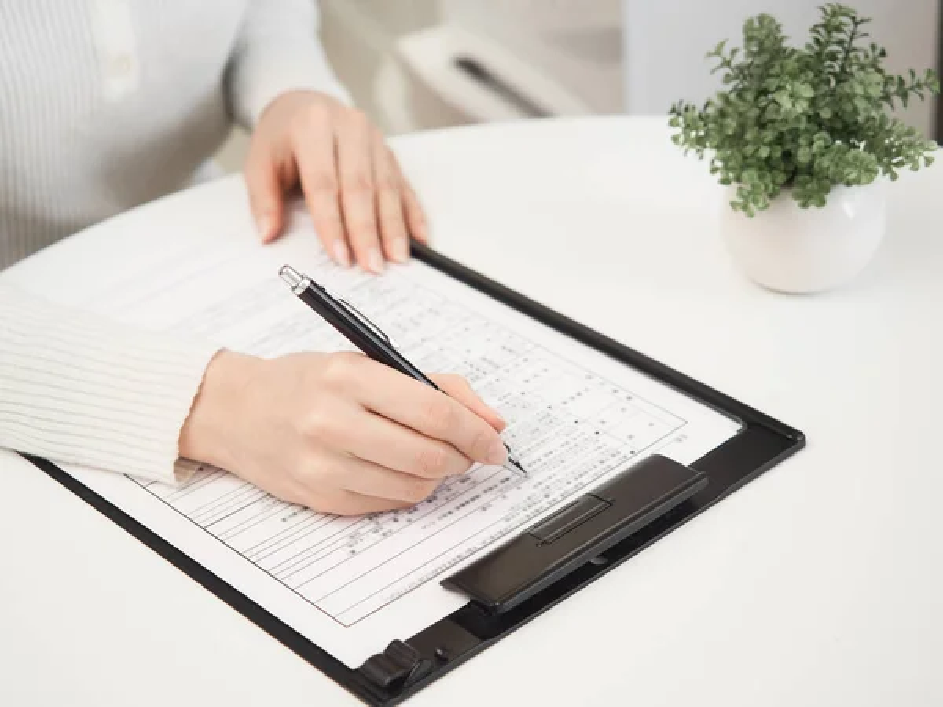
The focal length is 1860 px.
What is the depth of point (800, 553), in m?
0.76
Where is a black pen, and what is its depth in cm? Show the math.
Position in the image: (360, 329)
Edges: (282, 269), (524, 470)
Size in pixels = sqrt((524 - 282)^2 + (470 - 269)^2) = 315 px
Physical size ≈ 13.0 cm
Distance from the camera = focal length * physical size / size in pixels = 1860 * 13.0 / 315 = 76.8 cm
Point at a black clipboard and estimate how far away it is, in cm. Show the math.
Position in the image: (541, 544)
Edges: (252, 619), (792, 431)
Size in pixels = sqrt((792 - 252)^2 + (619 - 431)^2) = 572 px
Physical size ≈ 23.4 cm
Distance from the camera = focal length * physical size / size in pixels = 1860 * 23.4 / 572 = 76.1 cm
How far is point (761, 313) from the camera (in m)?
0.91
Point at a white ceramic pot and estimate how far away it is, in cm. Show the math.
Position in the image: (807, 239)
Edges: (730, 252), (885, 223)
Size in pixels = sqrt((885 - 730)^2 + (252 - 223)^2) = 158 px
Physical size ≈ 7.7 cm
Distance from the camera = focal length * physical size / size in pixels = 1860 * 7.7 / 158 = 90.6 cm
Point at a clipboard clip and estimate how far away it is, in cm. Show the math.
Position in the image: (576, 533)
Edges: (469, 596), (692, 470)
Size in pixels = sqrt((692 - 469)^2 + (596 - 470)^2) = 256 px
Physical size ≈ 10.5 cm
Distance from the camera = focal length * physical size / size in pixels = 1860 * 10.5 / 256 = 76.3 cm
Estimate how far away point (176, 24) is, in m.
1.14
